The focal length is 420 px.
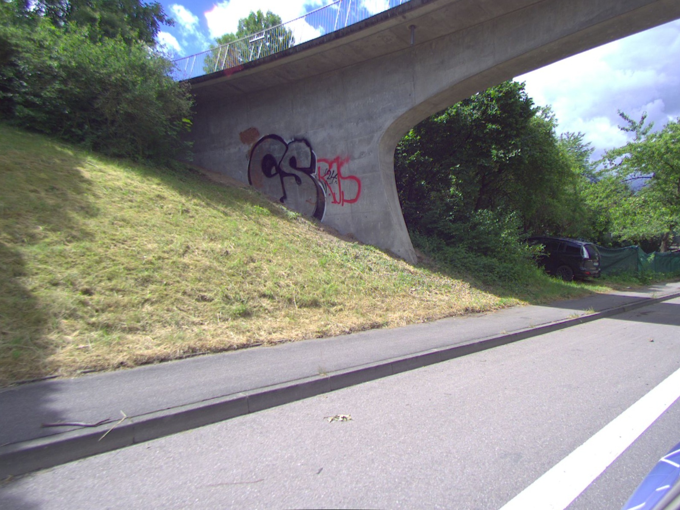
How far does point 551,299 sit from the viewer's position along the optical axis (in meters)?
11.9

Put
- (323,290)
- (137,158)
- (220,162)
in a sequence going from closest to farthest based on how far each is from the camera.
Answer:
(323,290) → (137,158) → (220,162)

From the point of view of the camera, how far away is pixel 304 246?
11.7 m

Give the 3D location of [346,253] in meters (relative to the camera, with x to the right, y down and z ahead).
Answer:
(0.19, -0.06, 12.77)

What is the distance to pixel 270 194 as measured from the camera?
56.2 feet

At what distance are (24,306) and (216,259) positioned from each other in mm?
3369

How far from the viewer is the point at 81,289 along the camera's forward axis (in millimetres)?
5817

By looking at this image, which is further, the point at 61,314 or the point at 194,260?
the point at 194,260

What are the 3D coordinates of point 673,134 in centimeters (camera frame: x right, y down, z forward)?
(1664, -576, 2115)

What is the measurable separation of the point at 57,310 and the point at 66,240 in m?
1.91

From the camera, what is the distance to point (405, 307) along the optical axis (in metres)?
8.82

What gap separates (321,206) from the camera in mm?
15877

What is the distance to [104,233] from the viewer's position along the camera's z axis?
23.9ft

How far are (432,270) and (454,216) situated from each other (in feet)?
19.3

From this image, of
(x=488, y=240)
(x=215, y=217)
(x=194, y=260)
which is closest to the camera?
(x=194, y=260)

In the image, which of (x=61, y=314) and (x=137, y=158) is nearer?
(x=61, y=314)

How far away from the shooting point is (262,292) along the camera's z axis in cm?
764

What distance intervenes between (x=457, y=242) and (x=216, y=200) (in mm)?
9722

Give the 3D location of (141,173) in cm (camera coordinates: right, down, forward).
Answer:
(-532, -211, 1123)

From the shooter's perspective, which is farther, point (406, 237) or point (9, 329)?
point (406, 237)

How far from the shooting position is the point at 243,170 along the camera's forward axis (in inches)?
711

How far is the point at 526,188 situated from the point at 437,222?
452cm

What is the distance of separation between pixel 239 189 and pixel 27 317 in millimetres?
10876
